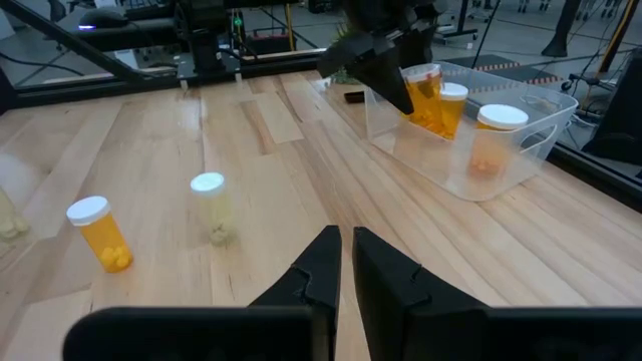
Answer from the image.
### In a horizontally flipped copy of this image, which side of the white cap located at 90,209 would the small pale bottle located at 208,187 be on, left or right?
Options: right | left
left

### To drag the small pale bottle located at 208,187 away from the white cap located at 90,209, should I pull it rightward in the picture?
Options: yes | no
yes

